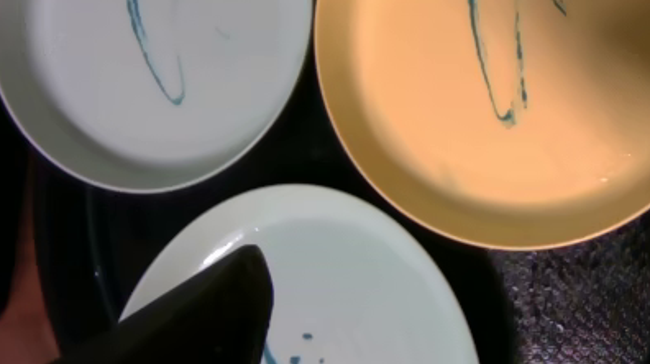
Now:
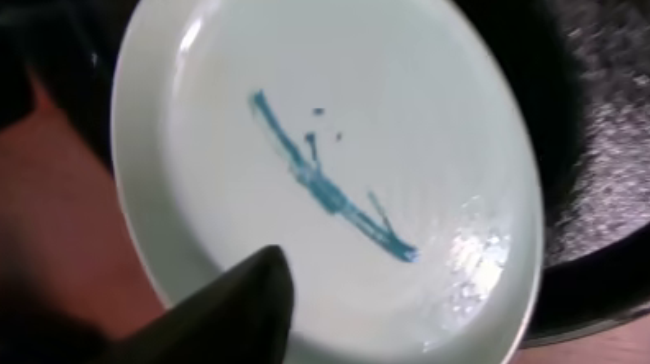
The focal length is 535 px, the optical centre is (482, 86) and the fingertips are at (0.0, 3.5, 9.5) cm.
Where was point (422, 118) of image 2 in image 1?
[395, 349]
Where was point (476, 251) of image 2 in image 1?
out of view
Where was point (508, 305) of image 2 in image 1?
out of view
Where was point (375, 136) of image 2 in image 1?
[351, 363]
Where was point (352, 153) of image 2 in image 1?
out of view
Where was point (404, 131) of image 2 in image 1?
[379, 359]
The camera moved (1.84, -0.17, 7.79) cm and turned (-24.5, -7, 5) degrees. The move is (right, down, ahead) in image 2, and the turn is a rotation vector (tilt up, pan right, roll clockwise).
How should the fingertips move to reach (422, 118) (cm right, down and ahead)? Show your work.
Match in image 1: (395, 349)
Lens distortion: small
Without the rotation = (395, 349) rotated by (24.5, 7, -5) degrees = (479, 103)
Parallax in x = 479 - 422 = 57 px
Pixels from centre = 479 - 482 = -3 px
Depth = (focal length · move right - pixels from centre · move ahead) / parallax = (535 · 1.84 - (-3) · 7.79) / 57 = (984.4 - (-23.37)) / 57 = 1007.77 / 57 = 17.7 cm
Right of the camera = (x - centre x) · depth / focal length = (422 - 482) · 17.7 / 535 = -2.0 cm
Down from the camera = (y - centre y) · depth / focal length = (118 - 86) · 17.7 / 535 = 1.1 cm
Offset = (right, down, depth) - fingertips = (-2.0, 1.1, 17.7) - (0.0, 3.5, 9.5) = (-2.0, -2.4, 8.2) cm
Between the fingers? no
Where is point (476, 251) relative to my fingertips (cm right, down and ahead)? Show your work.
Match in image 1: out of view, so can't triangulate
Depth by eye ≈ 17.9 cm
Right of the camera = (x - centre x) · depth / focal length = (476 - 482) · 17.9 / 535 = -0.2 cm
Down from the camera = (y - centre y) · depth / focal length = (251 - 86) · 17.9 / 535 = 5.5 cm
Offset = (right, down, depth) - fingertips = (-0.2, 5.5, 17.9) - (0.0, 3.5, 9.5) = (-0.2, 2.0, 8.4) cm
Between the fingers? no
